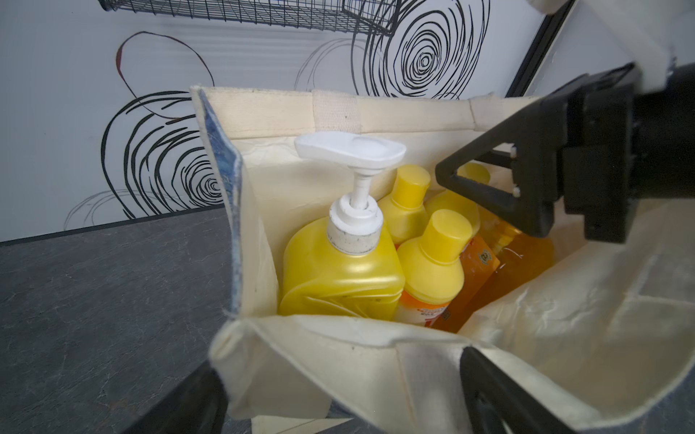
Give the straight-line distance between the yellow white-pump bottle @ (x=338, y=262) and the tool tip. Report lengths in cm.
Approximately 6.5 cm.

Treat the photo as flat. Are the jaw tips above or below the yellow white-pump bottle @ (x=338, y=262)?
Below.

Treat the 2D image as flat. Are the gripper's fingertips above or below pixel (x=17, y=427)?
Above.

